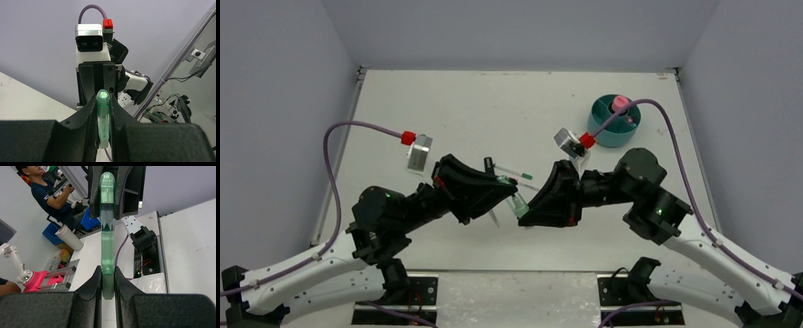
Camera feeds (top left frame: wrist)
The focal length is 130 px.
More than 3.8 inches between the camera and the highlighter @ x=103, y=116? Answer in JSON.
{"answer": true}
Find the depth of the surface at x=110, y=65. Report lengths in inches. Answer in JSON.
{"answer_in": 8.1}
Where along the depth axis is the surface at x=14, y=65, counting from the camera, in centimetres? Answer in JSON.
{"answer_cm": 76.6}
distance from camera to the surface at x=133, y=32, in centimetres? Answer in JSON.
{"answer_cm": 68.4}
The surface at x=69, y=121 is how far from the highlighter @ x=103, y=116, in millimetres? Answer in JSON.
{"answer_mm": 63}
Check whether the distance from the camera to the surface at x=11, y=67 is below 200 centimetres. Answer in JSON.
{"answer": true}
